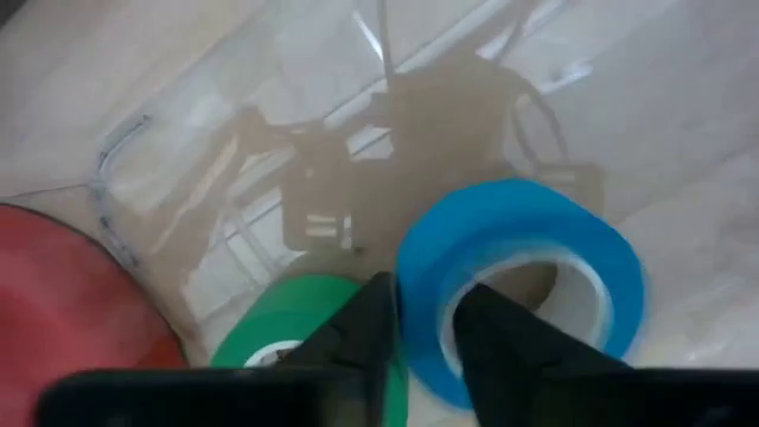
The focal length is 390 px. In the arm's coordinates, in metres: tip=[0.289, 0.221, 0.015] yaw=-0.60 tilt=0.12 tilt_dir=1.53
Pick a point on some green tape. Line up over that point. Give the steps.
Green tape: pixel (285, 326)
Where the gripper would land: (417, 284)
Error right in the image ≈ -0.035 m
Error up in the image ≈ -0.008 m
Image right, in the arm's axes = (cos(yaw), sin(yaw)) = (cos(-0.60), sin(-0.60)) = (0.825, -0.565)
Image up, in the arm's axes = (-sin(yaw), cos(yaw)) = (0.565, 0.825)
Move = error right * image right + error up * image up = -0.035 * (0.825, -0.565) + (-0.008) * (0.565, 0.825) = (-0.033, 0.013) m
Goal = tip + move = (0.289, 0.221) + (-0.033, 0.013) = (0.256, 0.234) m
Distance to move = sqrt((-0.033)^2 + 0.013^2) = 0.035 m
Already lined up (within 0.02 m)? 0.035 >= 0.02, so no
